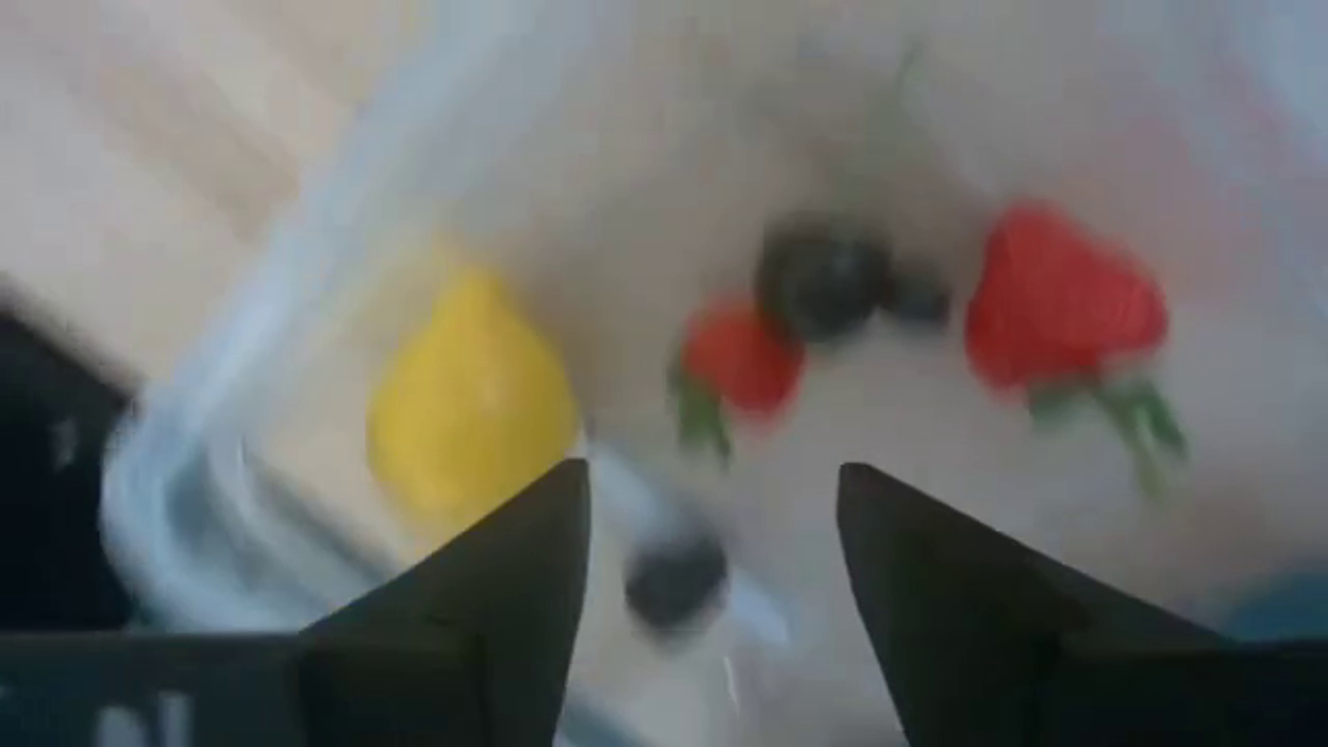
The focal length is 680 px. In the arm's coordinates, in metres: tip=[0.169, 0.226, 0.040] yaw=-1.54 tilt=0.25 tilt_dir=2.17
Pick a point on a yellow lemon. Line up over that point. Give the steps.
Yellow lemon: pixel (472, 405)
Where the gripper would land: (754, 368)
Gap right in the image: about -0.054 m
Gap up in the image: about -0.001 m
Image right, in the arm's axes = (cos(yaw), sin(yaw)) = (cos(-1.54), sin(-1.54)) = (0.031, -1.000)
Image up, in the arm's axes = (-sin(yaw), cos(yaw)) = (1.000, 0.031)
Move = gap right * image right + gap up * image up = -0.054 * (0.031, -1.000) + (-0.001) * (1.000, 0.031) = (-0.003, 0.054) m
Goal = tip + move = (0.169, 0.226) + (-0.003, 0.054) = (0.166, 0.280) m
Distance to move = sqrt((-0.003)^2 + 0.054^2) = 0.054 m
Lined up before moving (within 0.02 m)? 0.054 >= 0.02, so no
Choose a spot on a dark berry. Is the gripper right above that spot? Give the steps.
Dark berry: pixel (826, 274)
Where the gripper would land: (754, 368)
Gap right in the image: about 0.013 m
Gap up in the image: about 0.022 m
Image right, in the arm's axes = (cos(yaw), sin(yaw)) = (cos(-1.54), sin(-1.54)) = (0.031, -1.000)
Image up, in the arm's axes = (-sin(yaw), cos(yaw)) = (1.000, 0.031)
Move = gap right * image right + gap up * image up = 0.013 * (0.031, -1.000) + 0.022 * (1.000, 0.031) = (0.022, -0.012) m
Goal = tip + move = (0.169, 0.226) + (0.022, -0.012) = (0.191, 0.214) m
Distance to move = sqrt(0.022^2 + (-0.012)^2) = 0.025 m
Lined up (within 0.02 m)? 0.025 >= 0.02, so no
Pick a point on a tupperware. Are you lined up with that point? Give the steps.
Tupperware: pixel (229, 374)
Where the gripper would land: (754, 368)
Gap right in the image: about -0.142 m
Gap up in the image: about -0.019 m
Image right, in the arm's axes = (cos(yaw), sin(yaw)) = (cos(-1.54), sin(-1.54)) = (0.031, -1.000)
Image up, in the arm's axes = (-sin(yaw), cos(yaw)) = (1.000, 0.031)
Move = gap right * image right + gap up * image up = -0.142 * (0.031, -1.000) + (-0.019) * (1.000, 0.031) = (-0.023, 0.141) m
Goal = tip + move = (0.169, 0.226) + (-0.023, 0.141) = (0.146, 0.367) m
Distance to move = sqrt((-0.023)^2 + 0.141^2) = 0.143 m
Lined up (within 0.02 m)? 0.143 >= 0.02, so no
